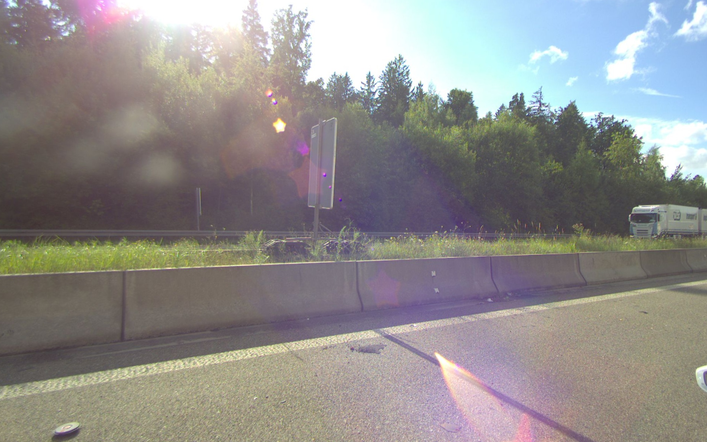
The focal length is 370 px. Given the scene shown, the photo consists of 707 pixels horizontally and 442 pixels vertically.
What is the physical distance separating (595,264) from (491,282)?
15.0 feet

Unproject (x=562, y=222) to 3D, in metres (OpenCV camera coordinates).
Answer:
(26.90, 0.21, 47.07)

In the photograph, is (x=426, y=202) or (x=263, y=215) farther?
(x=426, y=202)

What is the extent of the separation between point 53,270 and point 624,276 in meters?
13.4

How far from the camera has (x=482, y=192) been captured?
40.4m

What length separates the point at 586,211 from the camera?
162 ft

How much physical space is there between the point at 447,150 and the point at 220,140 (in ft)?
70.0

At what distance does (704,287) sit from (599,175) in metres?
54.4

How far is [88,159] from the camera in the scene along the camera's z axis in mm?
22193

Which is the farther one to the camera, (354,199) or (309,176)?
(354,199)

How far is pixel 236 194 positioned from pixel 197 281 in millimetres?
23887

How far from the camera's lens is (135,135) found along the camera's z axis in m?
22.1

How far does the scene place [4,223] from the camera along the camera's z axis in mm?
20487

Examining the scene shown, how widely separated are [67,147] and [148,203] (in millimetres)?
5083

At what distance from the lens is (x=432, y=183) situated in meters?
35.8

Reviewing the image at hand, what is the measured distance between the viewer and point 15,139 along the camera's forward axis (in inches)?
758

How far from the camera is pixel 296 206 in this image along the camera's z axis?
94.2 feet

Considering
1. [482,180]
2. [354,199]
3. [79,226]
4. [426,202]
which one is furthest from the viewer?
[482,180]

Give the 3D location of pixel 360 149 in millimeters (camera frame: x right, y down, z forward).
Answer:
(566, -5783, 31128)

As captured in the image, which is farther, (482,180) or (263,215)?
(482,180)

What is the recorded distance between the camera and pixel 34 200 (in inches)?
829

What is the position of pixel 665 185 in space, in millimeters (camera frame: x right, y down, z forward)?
(50542, -5574, 59020)

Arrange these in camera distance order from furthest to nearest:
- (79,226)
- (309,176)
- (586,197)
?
(586,197) > (79,226) > (309,176)
